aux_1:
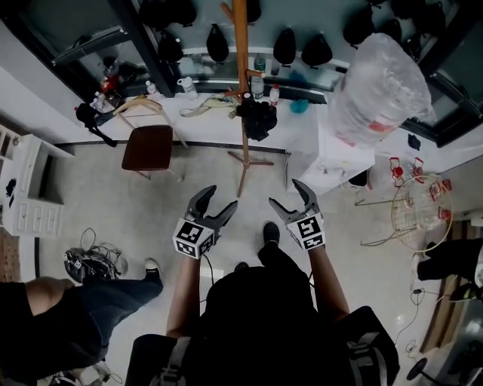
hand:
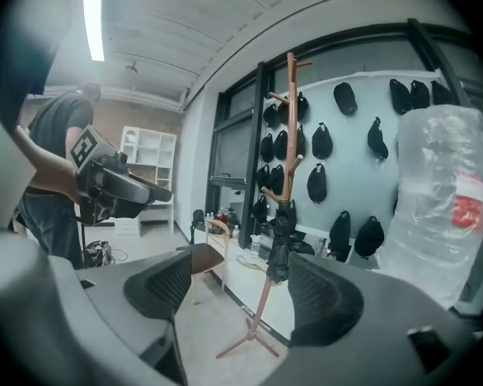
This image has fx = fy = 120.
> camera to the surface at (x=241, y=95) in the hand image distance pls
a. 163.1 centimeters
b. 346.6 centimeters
a.
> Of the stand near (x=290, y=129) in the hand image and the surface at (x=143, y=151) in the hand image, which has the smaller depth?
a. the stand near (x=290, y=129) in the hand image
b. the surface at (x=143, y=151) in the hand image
a.
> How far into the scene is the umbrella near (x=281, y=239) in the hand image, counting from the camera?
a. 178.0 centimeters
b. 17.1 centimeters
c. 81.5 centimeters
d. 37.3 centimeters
d.
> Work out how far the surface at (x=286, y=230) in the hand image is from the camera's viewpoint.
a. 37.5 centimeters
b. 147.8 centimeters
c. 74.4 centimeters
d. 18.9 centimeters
a.
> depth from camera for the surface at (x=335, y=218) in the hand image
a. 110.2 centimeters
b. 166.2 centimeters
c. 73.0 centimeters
c.
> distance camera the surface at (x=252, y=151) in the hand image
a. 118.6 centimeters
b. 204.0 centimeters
a.
